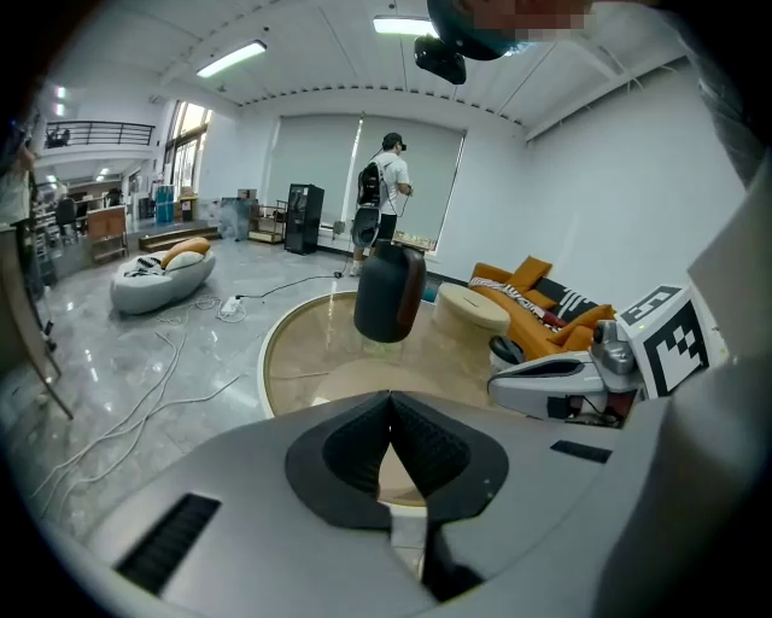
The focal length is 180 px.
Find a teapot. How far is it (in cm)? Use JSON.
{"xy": [389, 292], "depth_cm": 31.4}
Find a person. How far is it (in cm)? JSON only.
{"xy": [385, 193], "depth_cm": 171.9}
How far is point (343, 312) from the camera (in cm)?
56.7
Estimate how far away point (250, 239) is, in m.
3.005
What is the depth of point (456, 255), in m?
2.912
